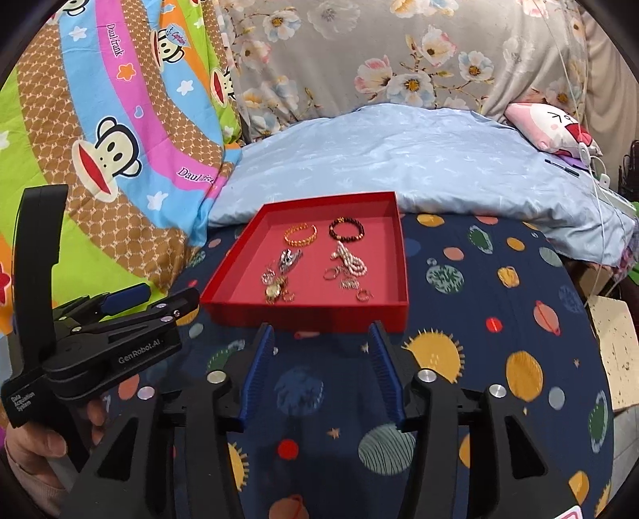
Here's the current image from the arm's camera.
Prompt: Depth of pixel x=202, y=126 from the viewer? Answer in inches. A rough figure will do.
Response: 25

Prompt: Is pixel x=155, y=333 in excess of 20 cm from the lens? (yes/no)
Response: no

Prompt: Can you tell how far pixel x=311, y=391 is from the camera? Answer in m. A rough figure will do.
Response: 0.22

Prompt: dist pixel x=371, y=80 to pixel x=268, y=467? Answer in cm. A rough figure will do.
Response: 124

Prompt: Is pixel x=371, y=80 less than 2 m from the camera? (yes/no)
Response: yes

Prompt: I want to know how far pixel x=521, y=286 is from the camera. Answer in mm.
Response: 246

